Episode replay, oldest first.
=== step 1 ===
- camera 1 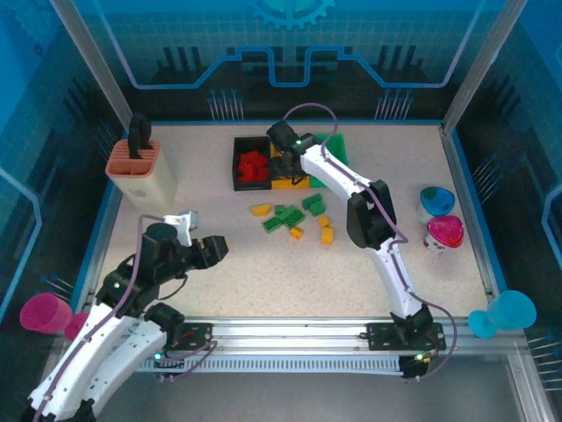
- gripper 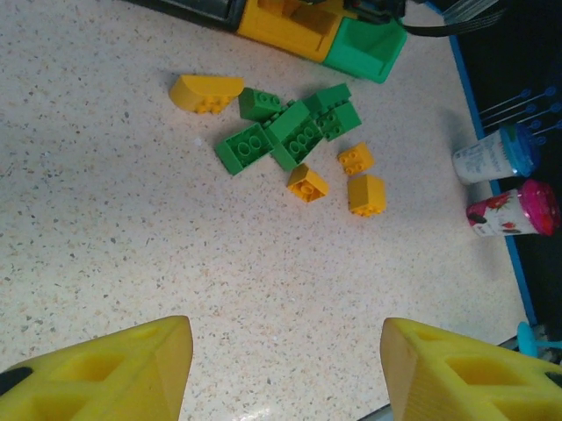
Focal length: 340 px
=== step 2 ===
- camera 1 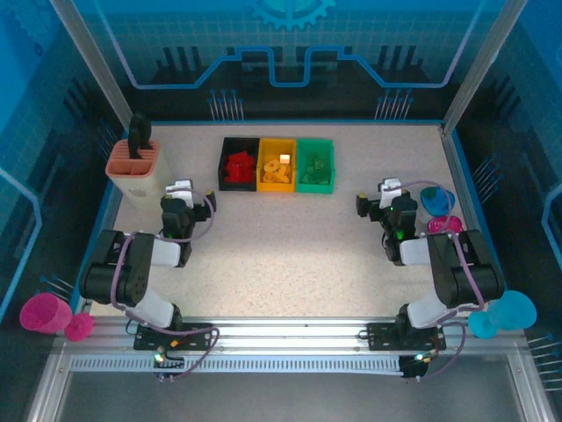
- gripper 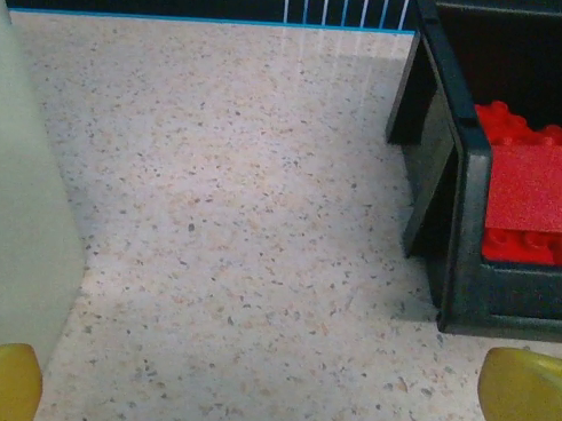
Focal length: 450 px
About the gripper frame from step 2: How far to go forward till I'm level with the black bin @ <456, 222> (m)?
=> Around 0.074 metres
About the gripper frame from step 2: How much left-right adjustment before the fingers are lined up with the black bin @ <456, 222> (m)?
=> Right 0.072 metres
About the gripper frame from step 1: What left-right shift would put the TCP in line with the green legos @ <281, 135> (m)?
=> Left 0.006 metres
